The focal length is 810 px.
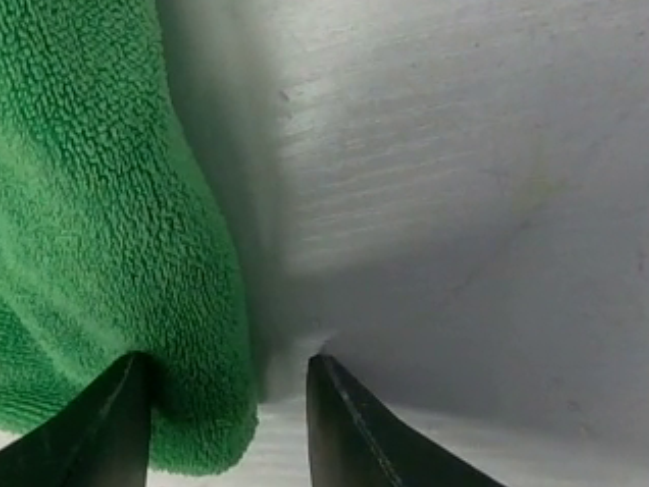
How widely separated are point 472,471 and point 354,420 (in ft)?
0.07

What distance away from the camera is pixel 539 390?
0.443 ft

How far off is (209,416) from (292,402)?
2.0cm

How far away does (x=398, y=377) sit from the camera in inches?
5.70

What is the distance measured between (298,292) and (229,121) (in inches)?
1.30

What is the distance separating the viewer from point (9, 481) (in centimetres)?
8.1

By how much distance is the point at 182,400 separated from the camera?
143 mm

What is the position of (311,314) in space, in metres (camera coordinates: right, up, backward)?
(-0.003, -0.013, -0.145)

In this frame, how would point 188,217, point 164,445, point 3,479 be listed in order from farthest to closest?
point 164,445
point 188,217
point 3,479

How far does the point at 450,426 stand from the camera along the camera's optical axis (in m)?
0.15

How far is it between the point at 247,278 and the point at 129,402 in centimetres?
3.6

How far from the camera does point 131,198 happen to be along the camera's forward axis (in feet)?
0.41

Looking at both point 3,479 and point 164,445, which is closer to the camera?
point 3,479

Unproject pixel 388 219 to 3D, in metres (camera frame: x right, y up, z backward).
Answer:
(0.010, 0.004, -0.129)

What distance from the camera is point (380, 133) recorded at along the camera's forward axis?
0.399 feet

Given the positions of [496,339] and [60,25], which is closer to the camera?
[60,25]

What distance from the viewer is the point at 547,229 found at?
0.12 meters

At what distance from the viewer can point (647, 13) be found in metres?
0.10

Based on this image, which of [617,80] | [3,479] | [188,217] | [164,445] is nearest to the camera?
[3,479]

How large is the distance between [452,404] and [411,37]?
0.07 meters

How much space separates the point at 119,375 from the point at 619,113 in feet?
0.27

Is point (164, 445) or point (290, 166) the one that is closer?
point (290, 166)

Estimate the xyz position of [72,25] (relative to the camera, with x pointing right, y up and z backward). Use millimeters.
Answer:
(-36, 31, -113)
